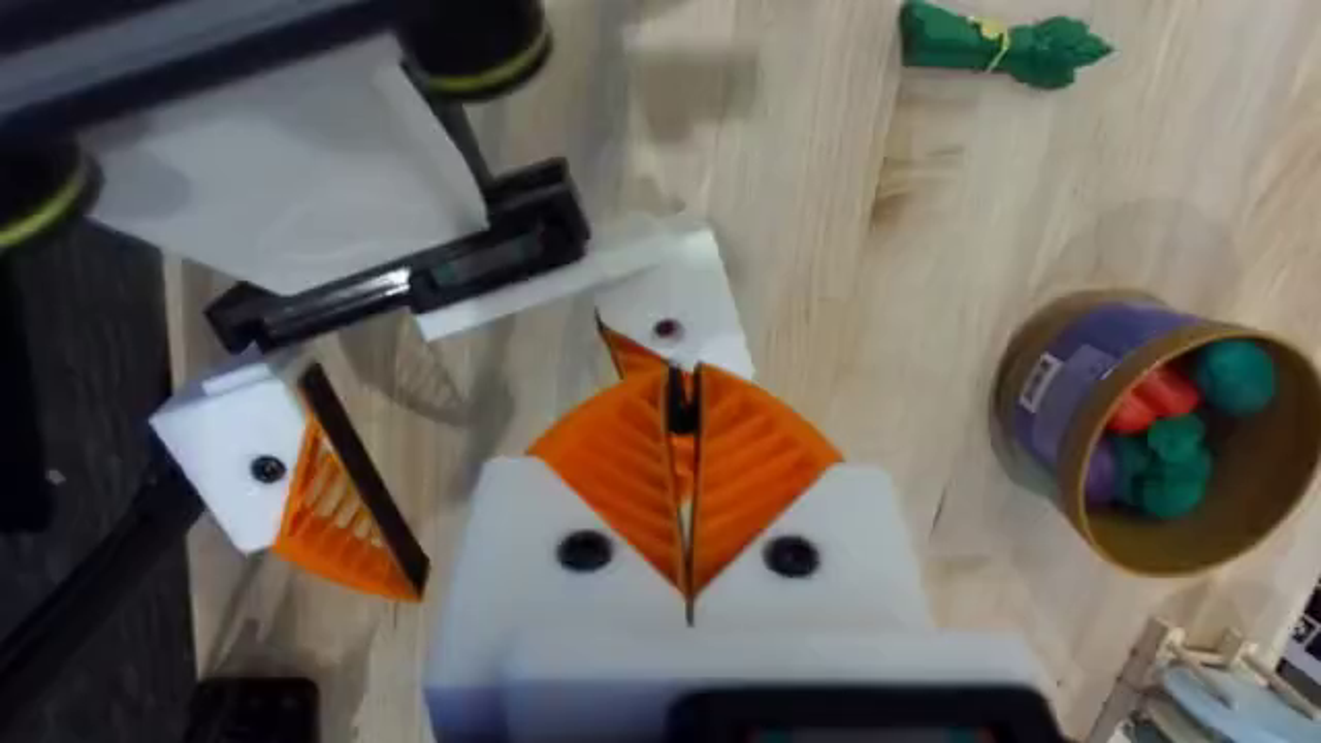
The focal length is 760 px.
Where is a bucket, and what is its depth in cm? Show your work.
Pixel: (1103, 337)
Opposite edges: (1110, 560), (1190, 314)
Apparent span = √((1190 − 1110)² + (560 − 314)²) = 259 px
Actual span ≈ 13.7 cm
Distance = focal length × actual span ÷ apparent span = 760 × 13.7 ÷ 259 = 40.2 cm
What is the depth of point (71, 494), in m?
1.270
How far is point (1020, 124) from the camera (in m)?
0.408
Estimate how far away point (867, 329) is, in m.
0.436
